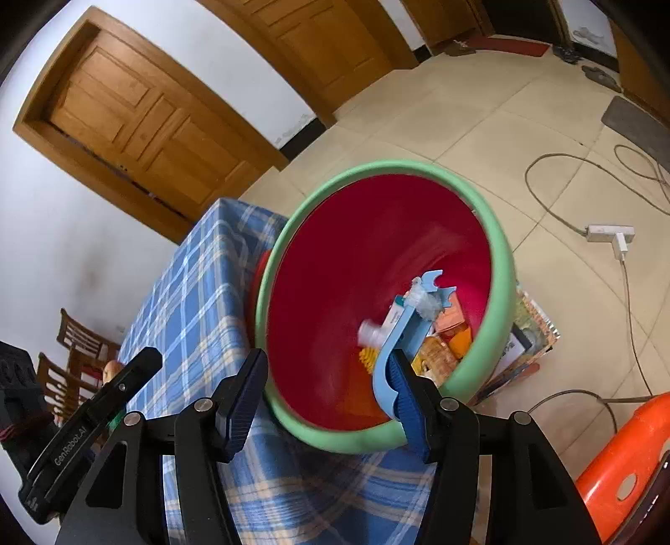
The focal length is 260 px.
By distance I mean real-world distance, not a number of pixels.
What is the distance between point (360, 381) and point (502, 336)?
249 millimetres

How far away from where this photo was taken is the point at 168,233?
1576 mm

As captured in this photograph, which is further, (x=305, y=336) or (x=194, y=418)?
(x=305, y=336)

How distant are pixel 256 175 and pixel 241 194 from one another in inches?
7.75

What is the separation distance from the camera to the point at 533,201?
0.594 metres

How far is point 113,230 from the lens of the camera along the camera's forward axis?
1328 mm

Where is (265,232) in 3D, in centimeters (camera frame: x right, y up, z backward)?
(-11.6, 9.8, -45.0)

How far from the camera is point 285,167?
163.8 cm

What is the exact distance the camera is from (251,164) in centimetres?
171.3

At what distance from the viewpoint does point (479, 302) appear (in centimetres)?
31.7

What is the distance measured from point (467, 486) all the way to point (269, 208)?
1593mm

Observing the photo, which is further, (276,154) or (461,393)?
(276,154)

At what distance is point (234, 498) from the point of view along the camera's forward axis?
138 millimetres

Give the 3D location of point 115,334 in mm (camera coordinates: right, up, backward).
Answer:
(-2070, -461, -1842)

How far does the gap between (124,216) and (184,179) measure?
533mm

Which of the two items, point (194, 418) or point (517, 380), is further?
point (517, 380)

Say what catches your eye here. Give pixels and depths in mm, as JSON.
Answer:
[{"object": "plaid-covered worktop", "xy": [197, 289], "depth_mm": 305}, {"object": "red bin", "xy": [377, 252], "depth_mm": 322}]

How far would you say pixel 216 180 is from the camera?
5.607 ft
